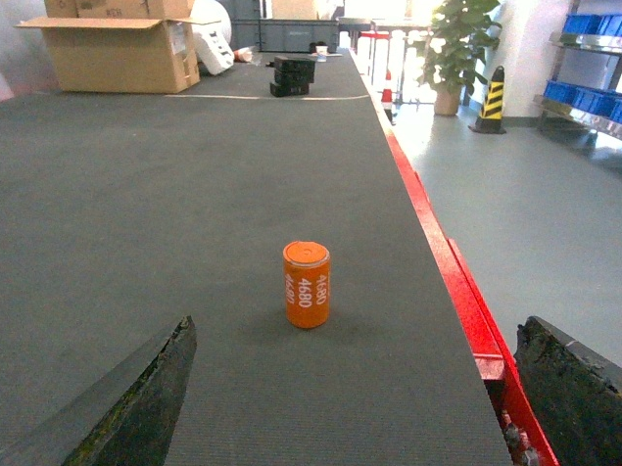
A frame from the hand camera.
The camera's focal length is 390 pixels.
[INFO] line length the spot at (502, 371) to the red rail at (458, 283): 5 in
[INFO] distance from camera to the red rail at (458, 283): 18 in
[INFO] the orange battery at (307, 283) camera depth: 15 in
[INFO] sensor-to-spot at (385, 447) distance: 11 in
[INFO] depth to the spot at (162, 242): 22 in
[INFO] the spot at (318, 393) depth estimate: 13 in
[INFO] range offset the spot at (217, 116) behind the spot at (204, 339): 32 in
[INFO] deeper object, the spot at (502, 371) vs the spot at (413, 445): The spot at (502, 371)
